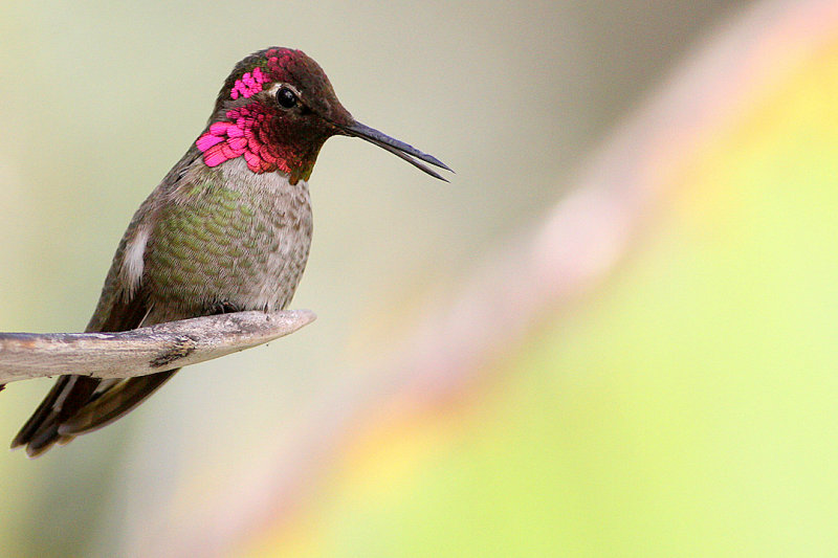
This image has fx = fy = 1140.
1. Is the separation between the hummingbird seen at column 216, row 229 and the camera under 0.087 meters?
No
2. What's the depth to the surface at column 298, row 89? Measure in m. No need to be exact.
The camera is 0.18 meters from the surface at column 298, row 89.
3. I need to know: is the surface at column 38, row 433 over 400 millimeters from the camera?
No
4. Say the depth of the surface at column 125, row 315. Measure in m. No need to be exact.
The depth is 0.19 meters.
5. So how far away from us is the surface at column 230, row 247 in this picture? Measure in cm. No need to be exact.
That's 19 centimeters.
